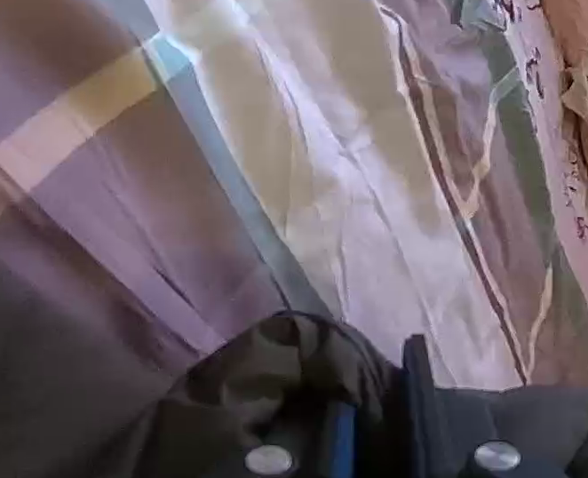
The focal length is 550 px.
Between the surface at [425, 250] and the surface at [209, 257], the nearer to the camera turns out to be the surface at [209, 257].
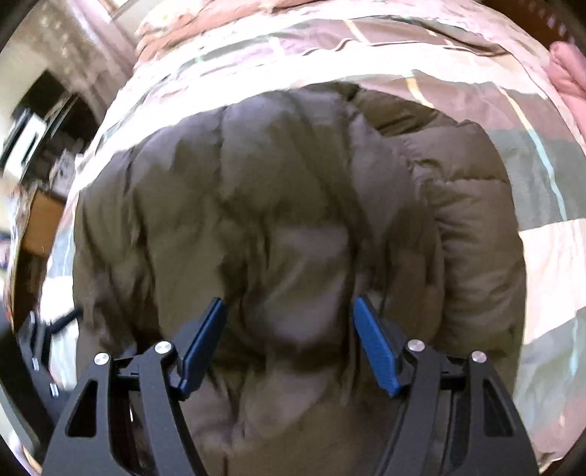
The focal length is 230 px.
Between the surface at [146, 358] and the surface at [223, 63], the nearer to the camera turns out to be the surface at [146, 358].
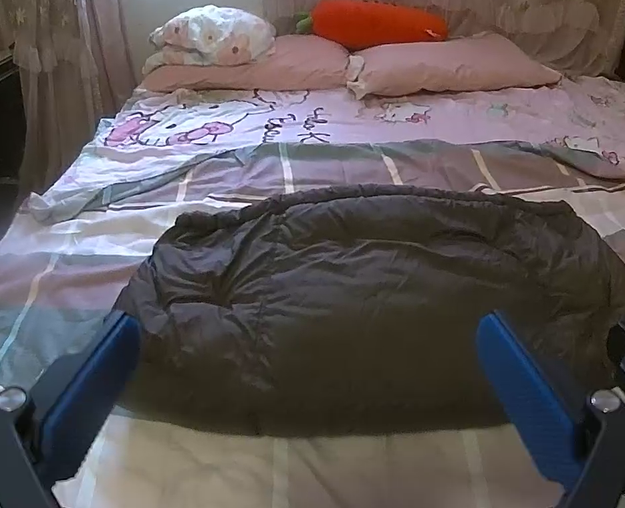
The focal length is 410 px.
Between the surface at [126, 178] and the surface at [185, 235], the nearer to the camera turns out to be the surface at [185, 235].
